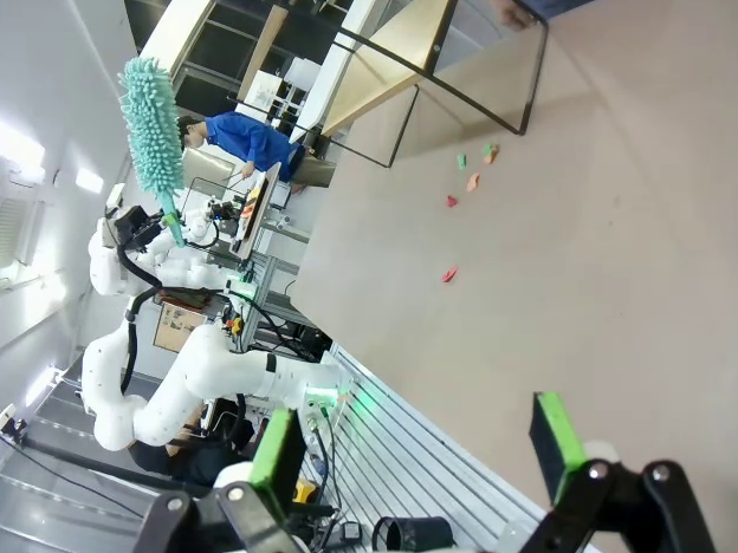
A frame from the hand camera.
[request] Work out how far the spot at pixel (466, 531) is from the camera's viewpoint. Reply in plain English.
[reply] The camera is 53.4 centimetres from the spot at pixel (466, 531).
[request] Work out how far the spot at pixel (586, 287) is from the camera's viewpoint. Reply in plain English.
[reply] The camera is 36.1 centimetres from the spot at pixel (586, 287).
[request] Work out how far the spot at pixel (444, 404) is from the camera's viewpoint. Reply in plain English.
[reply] The camera is 48.2 centimetres from the spot at pixel (444, 404).
